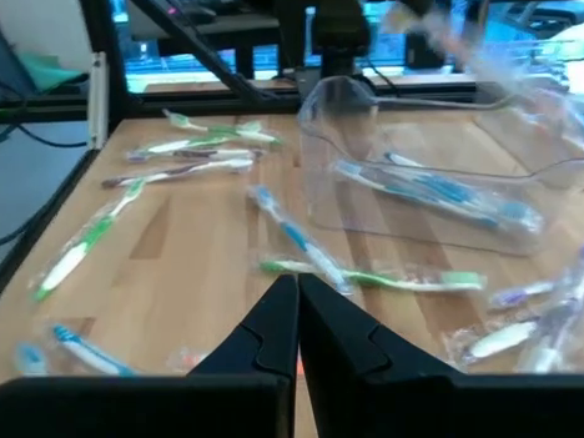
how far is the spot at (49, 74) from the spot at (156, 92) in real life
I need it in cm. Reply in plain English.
A string stretched from the spot at (156, 92) to the spot at (49, 74) would measure 294.7 centimeters.
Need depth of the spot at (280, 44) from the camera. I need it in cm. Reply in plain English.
Relative to the camera, the spot at (280, 44) sits at a depth of 100.9 centimeters.
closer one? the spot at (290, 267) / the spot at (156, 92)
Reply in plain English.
When the spot at (290, 267) and the spot at (156, 92) are compared by distance to the camera, the closer is the spot at (290, 267).
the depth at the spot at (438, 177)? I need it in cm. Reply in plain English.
The spot at (438, 177) lies at roughly 40.9 centimeters from the camera.
